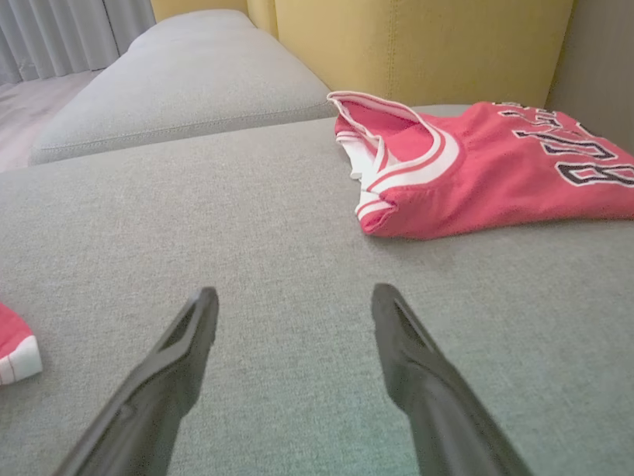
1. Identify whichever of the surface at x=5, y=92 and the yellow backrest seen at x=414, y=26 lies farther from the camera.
surface at x=5, y=92
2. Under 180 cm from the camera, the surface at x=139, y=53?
yep
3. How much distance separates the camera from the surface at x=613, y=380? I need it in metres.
0.171
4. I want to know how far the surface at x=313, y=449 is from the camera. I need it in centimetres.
14.9
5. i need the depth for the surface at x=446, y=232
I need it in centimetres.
24.3
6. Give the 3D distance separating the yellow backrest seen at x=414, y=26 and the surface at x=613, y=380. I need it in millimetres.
540
